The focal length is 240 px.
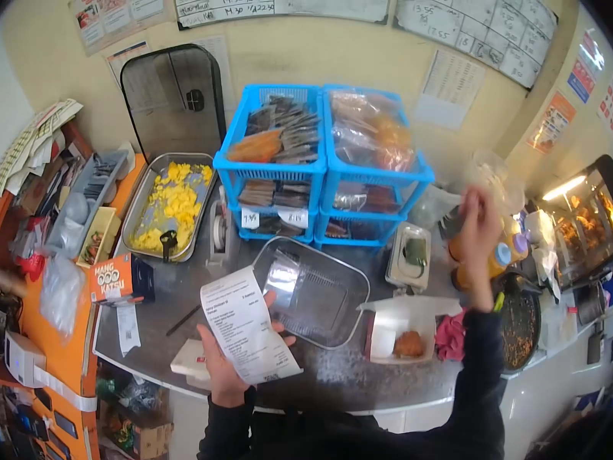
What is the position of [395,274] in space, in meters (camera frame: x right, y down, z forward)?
(0.215, 0.106, 0.534)

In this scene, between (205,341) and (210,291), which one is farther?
(210,291)

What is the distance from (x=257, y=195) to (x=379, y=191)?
29.0cm

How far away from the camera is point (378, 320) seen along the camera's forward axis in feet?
1.730

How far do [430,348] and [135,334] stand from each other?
816mm

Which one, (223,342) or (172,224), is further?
(172,224)

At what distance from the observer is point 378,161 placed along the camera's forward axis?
0.424 meters

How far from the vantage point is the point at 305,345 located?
1.786ft

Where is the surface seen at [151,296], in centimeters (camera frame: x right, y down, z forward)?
(-43.5, 19.0, 54.3)

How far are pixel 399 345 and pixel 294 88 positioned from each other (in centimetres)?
70.4

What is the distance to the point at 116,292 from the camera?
434 mm

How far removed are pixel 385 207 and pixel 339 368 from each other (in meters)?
0.409

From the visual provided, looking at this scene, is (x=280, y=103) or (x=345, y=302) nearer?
(x=280, y=103)

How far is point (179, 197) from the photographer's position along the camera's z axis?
67.8cm

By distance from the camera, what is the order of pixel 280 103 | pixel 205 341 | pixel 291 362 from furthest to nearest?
pixel 280 103 → pixel 291 362 → pixel 205 341

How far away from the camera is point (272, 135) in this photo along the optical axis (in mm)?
388

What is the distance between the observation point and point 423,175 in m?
0.392

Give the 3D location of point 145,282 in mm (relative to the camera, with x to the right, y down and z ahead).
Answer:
(-439, 145, 528)

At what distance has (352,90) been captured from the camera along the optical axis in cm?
47.5

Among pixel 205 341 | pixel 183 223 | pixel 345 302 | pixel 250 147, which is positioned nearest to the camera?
pixel 205 341

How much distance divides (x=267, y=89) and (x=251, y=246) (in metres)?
0.433

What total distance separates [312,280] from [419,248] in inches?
11.66

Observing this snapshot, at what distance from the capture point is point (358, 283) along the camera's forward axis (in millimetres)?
622
